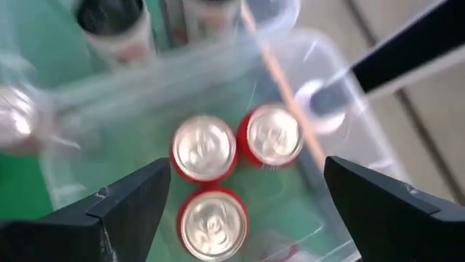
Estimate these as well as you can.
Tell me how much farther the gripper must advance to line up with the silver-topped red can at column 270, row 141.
Approximately 10.5 centimetres
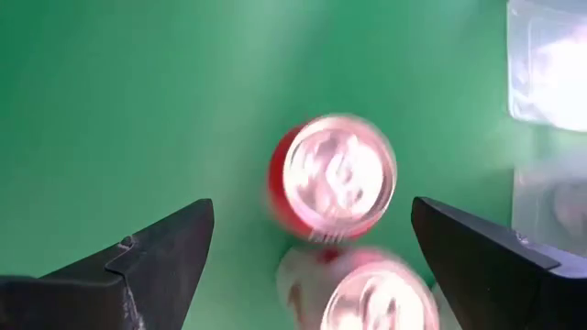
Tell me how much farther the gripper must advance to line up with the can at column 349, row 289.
Approximately 0.8 centimetres
